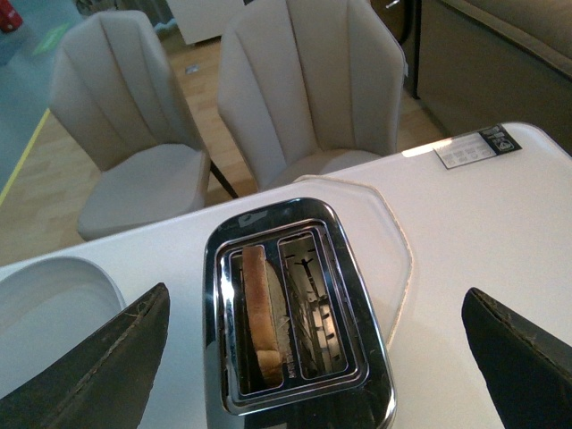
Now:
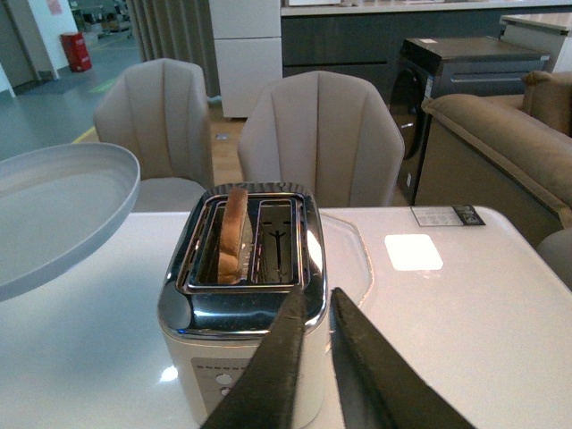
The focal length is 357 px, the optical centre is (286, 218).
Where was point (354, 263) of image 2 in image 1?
[386, 237]
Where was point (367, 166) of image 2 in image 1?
[366, 89]
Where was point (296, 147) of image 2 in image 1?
[281, 87]
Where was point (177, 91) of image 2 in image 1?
[128, 50]
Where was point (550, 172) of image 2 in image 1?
out of view
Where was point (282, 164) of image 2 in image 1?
[272, 111]
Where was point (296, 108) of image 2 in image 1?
[270, 42]
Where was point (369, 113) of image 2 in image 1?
[356, 25]
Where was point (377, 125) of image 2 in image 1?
[369, 38]
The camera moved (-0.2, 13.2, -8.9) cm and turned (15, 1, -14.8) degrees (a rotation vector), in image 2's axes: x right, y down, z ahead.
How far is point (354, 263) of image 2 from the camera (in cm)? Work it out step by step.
In image 1: (386, 237)
Lens distortion: small
Corrected for the turn = (386, 237) rotated by (-15, -1, 14.8) degrees = (364, 359)
Parallax in y = 359 − 263 = 96 px
Pixels from centre = 359 − 218 = 141 px
Depth = (focal length × move down − pixels from centre × move ahead) / parallax = (357 × 13.2 − 141 × (-8.9)) / 96 = (4712.4 − (-1254.9)) / 96 = 5967.3 / 96 = 62.2 cm
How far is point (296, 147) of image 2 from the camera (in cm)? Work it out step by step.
In image 1: (281, 87)
Lens distortion: small
Corrected for the turn = (281, 87) rotated by (-15, -1, 14.8) degrees = (295, 187)
Parallax in y = 187 − 147 = 40 px
Pixels from centre = 187 − 218 = -31 px
Depth = (focal length × move down − pixels from centre × move ahead) / parallax = (357 × 13.2 − (-31) × (-8.9)) / 40 = (4712.4 − 275.9) / 40 = 4436.5 / 40 = 110.9 cm
